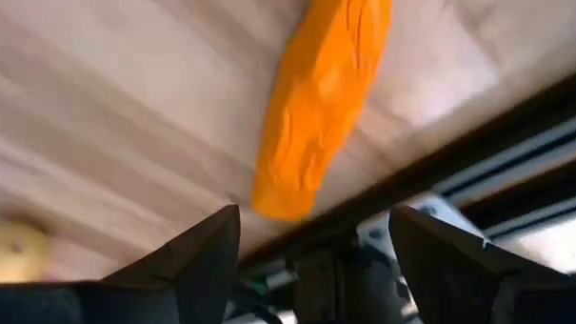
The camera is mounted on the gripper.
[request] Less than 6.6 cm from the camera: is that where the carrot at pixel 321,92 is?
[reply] no
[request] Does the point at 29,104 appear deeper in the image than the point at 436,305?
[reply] yes
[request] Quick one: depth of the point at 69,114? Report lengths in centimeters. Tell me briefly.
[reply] Close to 16.5 cm.
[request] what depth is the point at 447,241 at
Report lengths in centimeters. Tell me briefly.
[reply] Estimated at 7.5 cm.
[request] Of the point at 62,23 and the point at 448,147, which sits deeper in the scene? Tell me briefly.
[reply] The farther one is the point at 448,147.
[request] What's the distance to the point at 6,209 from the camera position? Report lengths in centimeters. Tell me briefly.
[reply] The point at 6,209 sits about 23.0 cm away.
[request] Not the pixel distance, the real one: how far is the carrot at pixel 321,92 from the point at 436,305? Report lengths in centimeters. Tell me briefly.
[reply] Close to 8.2 cm.
